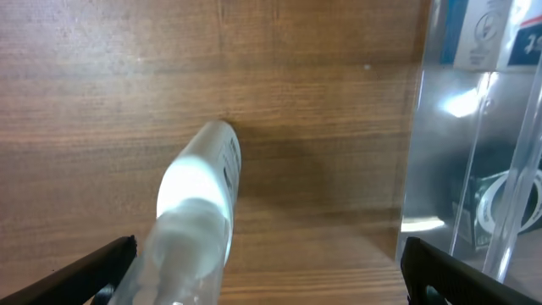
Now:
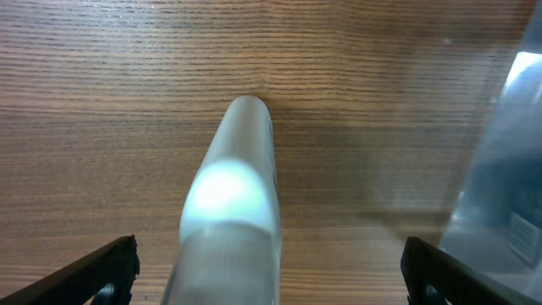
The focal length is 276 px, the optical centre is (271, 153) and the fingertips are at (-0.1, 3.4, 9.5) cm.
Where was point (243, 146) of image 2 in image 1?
[203, 148]
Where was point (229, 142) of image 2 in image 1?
[192, 147]
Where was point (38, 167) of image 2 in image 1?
[46, 194]
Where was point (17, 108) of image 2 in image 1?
[32, 144]
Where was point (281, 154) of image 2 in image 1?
[249, 167]
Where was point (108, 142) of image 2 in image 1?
[106, 168]
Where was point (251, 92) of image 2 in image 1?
[219, 118]
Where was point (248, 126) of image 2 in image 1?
[211, 138]
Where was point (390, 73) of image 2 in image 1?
[328, 94]
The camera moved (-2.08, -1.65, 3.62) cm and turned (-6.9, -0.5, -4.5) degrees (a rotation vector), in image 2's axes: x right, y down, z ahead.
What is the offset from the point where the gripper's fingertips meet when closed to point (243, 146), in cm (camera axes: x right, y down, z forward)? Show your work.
Same point in image 1: (203, 148)
Lens distortion: small
Without the rotation = (203, 148) rotated by (6.9, 0.5, 4.5) degrees = (207, 109)
Parallax in y = 109 − 146 = -37 px
Pixels from centre = 109 − 153 = -44 px
Depth = (focal length × move down − pixels from centre × move ahead) ÷ parallax = (276 × (-1.65) − (-44) × 3.62) ÷ (-37) = (-455.4 − (-159.28)) ÷ (-37) = -296.12 ÷ (-37) = 8.0 cm
Right of the camera = (x − centre x) × depth ÷ focal length = (243 − 271) × 8.0 ÷ 276 = -0.8 cm
Down from the camera = (y − centre y) × depth ÷ focal length = (146 − 153) × 8.0 ÷ 276 = -0.2 cm
Offset = (right, down, depth) − fingertips = (-0.8, -0.2, 8.0) − (-0.1, 3.4, 9.5) = (-0.7, -3.6, -1.5) cm
Between the fingers? no
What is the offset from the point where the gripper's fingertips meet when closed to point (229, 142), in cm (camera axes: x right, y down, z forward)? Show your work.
Same point in image 1: (192, 147)
Lens distortion: small
Without the rotation = (192, 147) rotated by (6.9, 0.5, 4.5) degrees = (196, 107)
Parallax in y = 107 − 142 = -35 px
Pixels from centre = 107 − 153 = -46 px
Depth = (focal length × move down − pixels from centre × move ahead) ÷ parallax = (276 × (-1.65) − (-46) × 3.62) ÷ (-35) = (-455.4 − (-166.52)) ÷ (-35) = -288.88 ÷ (-35) = 8.3 cm
Right of the camera = (x − centre x) × depth ÷ focal length = (229 − 271) × 8.3 ÷ 276 = -1.3 cm
Down from the camera = (y − centre y) × depth ÷ focal length = (142 − 153) × 8.3 ÷ 276 = -0.3 cm
Offset = (right, down, depth) − fingertips = (-1.3, -0.3, 8.3) − (-0.1, 3.4, 9.5) = (-1.2, -3.7, -1.2) cm
Between the fingers? no
